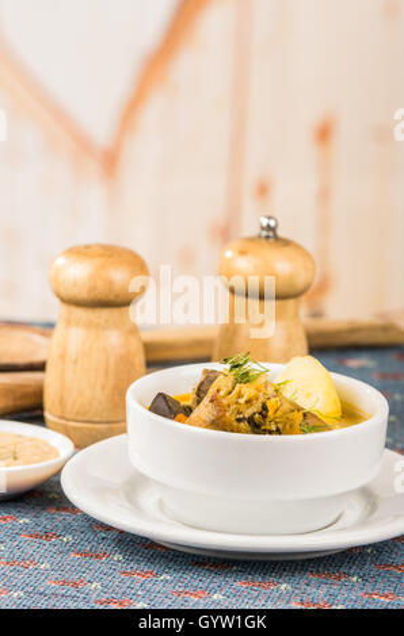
grip width for the green herb garnish at (244, 368) ... 2 cm
the white ceramic bowl at (254, 460) estimated length ... 12 cm
3D distance between the white ceramic bowl at (254, 460) and the green herb garnish at (244, 368) ... 7 cm
